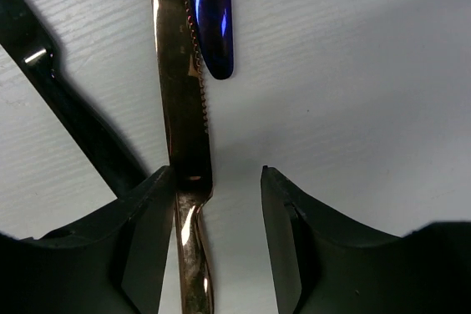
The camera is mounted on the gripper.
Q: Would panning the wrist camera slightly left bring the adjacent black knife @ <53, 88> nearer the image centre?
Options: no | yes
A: yes
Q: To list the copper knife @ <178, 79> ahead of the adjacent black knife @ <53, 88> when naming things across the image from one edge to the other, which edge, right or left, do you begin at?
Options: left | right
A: right
